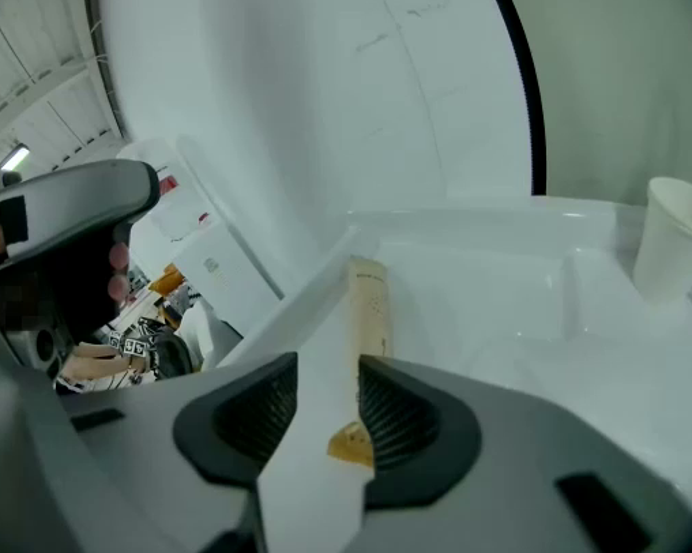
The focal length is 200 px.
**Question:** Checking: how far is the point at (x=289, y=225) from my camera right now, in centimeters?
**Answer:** Looks like 50.2 cm.

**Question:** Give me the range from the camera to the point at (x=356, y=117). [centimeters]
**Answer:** It's roughly 21.2 cm from the lens.

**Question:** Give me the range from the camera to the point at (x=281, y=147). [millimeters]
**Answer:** Somewhere near 322 mm.

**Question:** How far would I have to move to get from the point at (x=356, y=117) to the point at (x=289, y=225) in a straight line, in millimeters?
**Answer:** The distance is about 337 mm.

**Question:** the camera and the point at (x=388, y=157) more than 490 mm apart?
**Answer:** no

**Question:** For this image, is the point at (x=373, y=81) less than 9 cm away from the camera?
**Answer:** no

